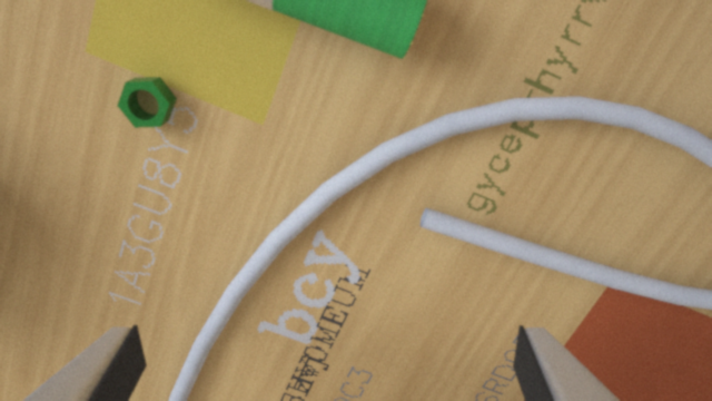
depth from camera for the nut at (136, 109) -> about 15.2 cm
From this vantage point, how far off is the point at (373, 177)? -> about 16.2 cm
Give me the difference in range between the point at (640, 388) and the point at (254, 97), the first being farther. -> about 3.7 cm
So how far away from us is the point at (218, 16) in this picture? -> about 14.4 cm
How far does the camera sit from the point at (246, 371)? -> about 19.4 cm
